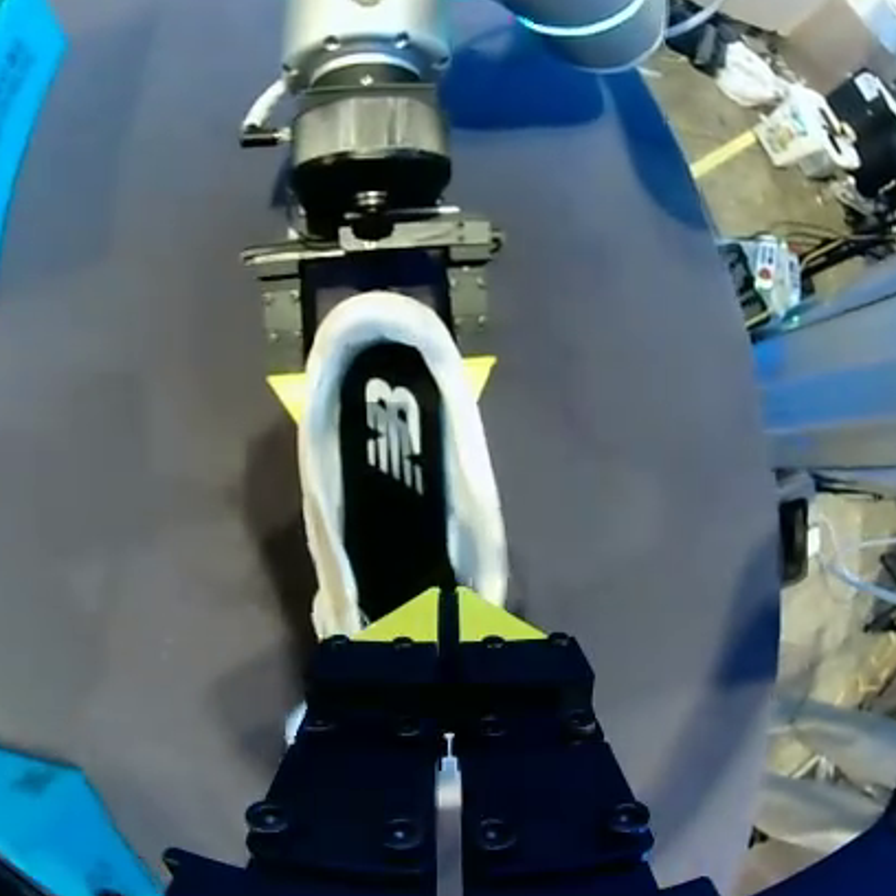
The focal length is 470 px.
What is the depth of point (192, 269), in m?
0.276
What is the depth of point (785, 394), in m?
0.585
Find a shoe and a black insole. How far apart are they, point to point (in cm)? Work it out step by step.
Shoe: at (402, 517), depth ≈ 24.4 cm
Black insole: at (389, 422), depth ≈ 24.5 cm
Difference across the image ≈ 5.1 cm
Depth difference = 24.5 - 24.4 = 0.1 cm
Distance = √(difference across the image² + depth difference²) = √(5.1² + 0.1²) = 5.1 cm
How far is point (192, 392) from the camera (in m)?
0.268
